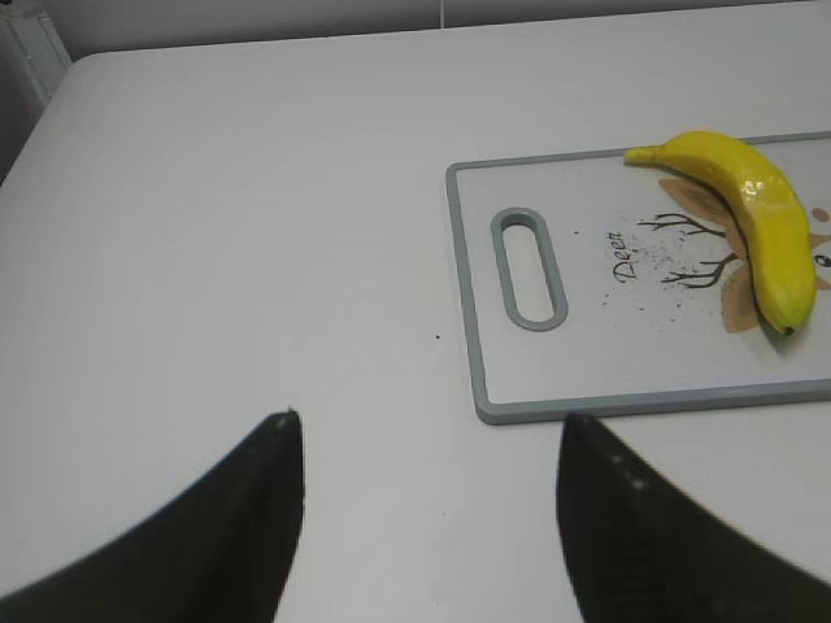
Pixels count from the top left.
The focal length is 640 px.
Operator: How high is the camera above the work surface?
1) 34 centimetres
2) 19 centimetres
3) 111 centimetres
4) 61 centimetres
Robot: 1
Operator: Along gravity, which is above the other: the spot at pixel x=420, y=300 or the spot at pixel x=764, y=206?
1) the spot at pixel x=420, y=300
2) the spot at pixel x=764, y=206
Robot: 2
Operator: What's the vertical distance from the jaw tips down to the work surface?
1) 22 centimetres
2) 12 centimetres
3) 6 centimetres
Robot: 1
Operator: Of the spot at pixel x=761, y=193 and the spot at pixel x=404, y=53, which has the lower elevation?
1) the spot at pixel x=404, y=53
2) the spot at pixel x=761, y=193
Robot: 1
